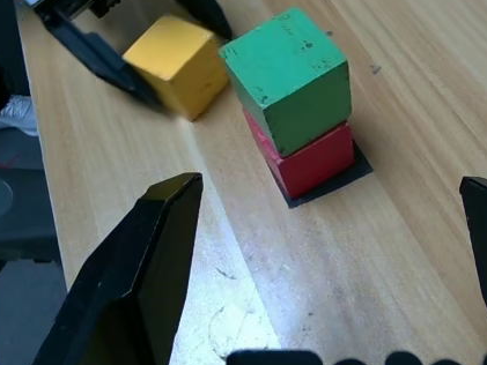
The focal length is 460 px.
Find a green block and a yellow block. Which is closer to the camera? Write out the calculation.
Green block: at (288, 69), depth ~ 19.1 cm
Yellow block: at (175, 53), depth ~ 26.3 cm
Comparison: 19.1 < 26.3
Closer: green block
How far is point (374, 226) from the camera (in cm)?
23.2
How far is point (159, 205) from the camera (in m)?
0.101
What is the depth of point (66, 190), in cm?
27.8
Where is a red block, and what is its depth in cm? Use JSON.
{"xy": [301, 171], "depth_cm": 23.3}
